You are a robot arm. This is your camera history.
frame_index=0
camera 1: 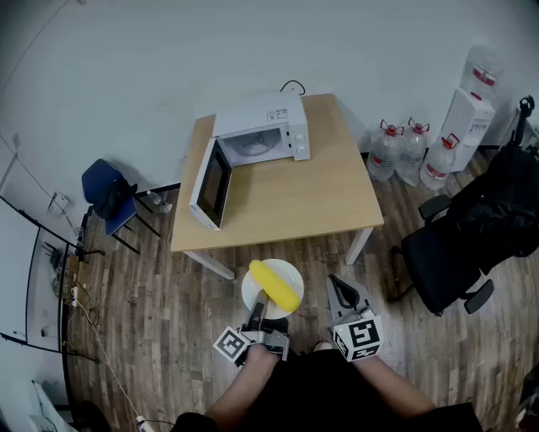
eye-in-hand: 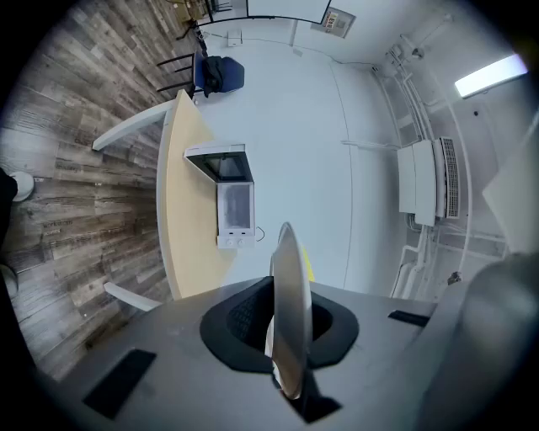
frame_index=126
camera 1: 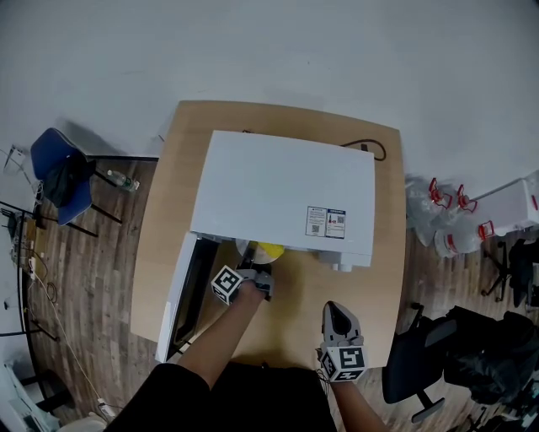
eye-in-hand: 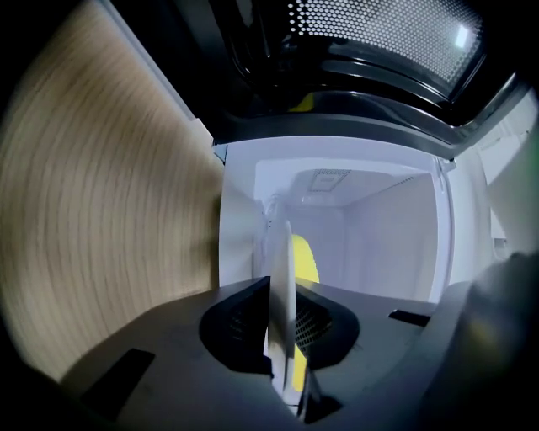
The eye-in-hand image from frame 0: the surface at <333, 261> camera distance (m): 1.37
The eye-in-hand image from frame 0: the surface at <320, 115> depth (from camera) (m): 1.19
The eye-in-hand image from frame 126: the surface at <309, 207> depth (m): 0.31
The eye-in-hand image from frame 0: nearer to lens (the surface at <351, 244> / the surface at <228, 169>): surface at <228, 169>
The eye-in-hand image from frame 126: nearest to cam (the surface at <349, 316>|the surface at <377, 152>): surface at <349, 316>
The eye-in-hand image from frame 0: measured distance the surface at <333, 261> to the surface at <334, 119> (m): 1.69
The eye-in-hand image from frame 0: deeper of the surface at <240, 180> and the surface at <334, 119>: surface at <334, 119>
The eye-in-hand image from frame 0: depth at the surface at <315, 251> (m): 1.34
